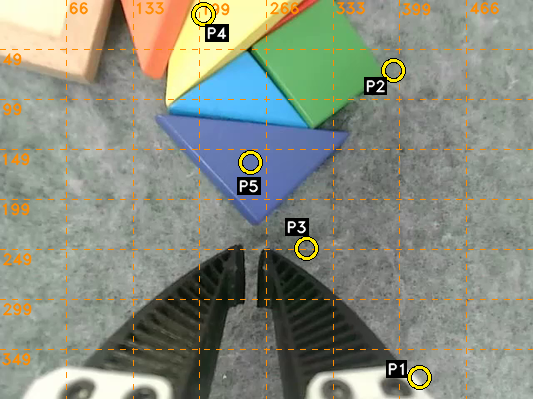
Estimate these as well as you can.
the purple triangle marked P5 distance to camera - 12.4 centimeters
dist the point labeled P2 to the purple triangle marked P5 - 7.2 centimeters
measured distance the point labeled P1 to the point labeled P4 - 15.0 centimeters
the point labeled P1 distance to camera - 14.5 centimeters
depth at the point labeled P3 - 13.8 centimeters
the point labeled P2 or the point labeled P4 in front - The point labeled P4
